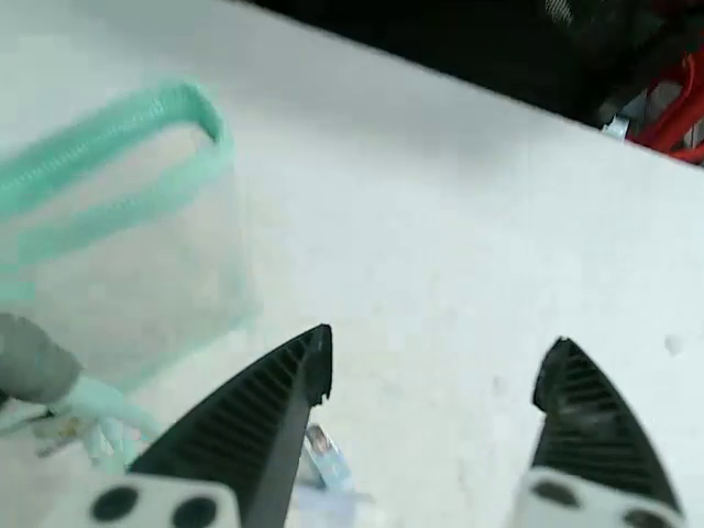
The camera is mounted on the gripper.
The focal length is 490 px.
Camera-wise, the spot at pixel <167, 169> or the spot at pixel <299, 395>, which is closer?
the spot at pixel <299, 395>

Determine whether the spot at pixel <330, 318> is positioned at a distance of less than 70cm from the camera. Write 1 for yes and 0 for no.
1

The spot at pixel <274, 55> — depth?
40.6cm

